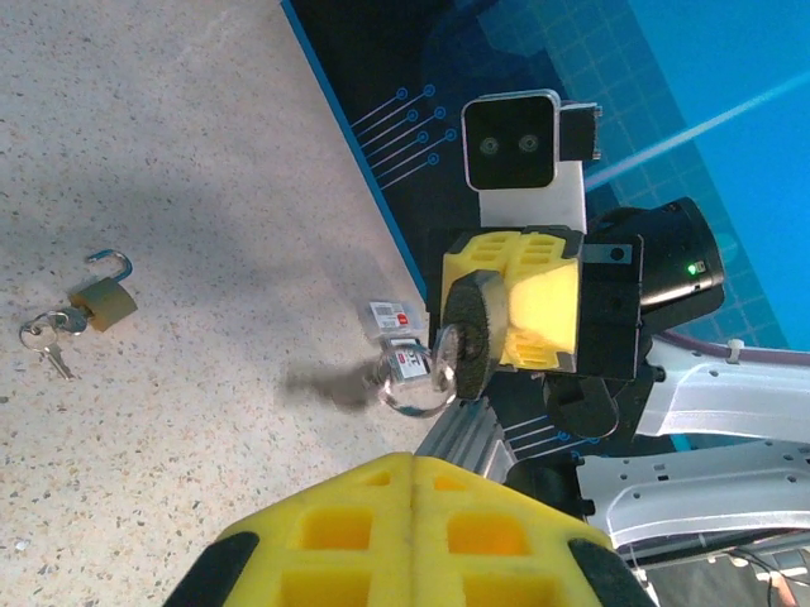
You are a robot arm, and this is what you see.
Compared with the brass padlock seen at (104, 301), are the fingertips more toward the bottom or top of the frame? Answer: bottom
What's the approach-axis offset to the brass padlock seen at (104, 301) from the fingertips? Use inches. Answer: roughly 6.6 inches
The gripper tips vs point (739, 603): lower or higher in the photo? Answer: higher
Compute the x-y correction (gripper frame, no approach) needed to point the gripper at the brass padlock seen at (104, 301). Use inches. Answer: left: 6.6 inches and down: 1.9 inches
